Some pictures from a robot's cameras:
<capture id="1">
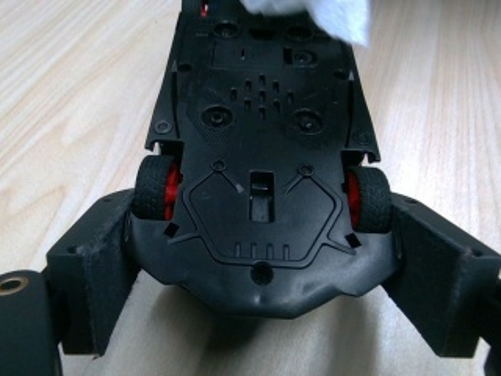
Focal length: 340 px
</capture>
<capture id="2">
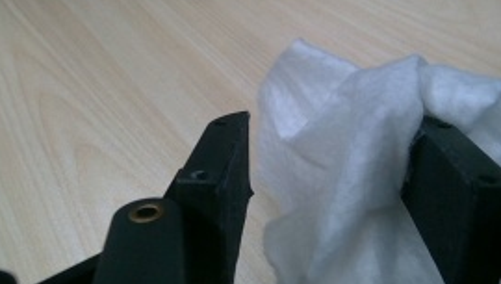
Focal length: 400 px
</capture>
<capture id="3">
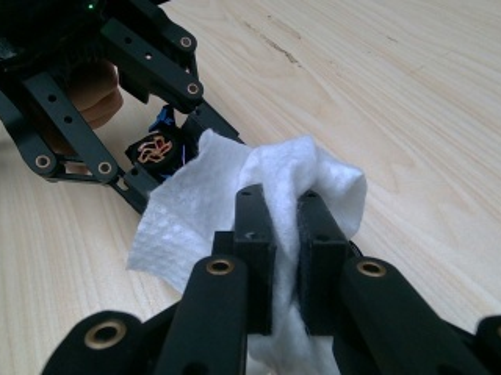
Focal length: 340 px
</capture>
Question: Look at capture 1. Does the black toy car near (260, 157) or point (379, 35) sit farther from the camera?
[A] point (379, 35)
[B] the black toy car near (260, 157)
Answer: A

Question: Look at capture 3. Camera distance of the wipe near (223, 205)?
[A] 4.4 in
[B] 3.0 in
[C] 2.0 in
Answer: A

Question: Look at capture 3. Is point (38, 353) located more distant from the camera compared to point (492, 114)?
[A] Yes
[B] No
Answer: B

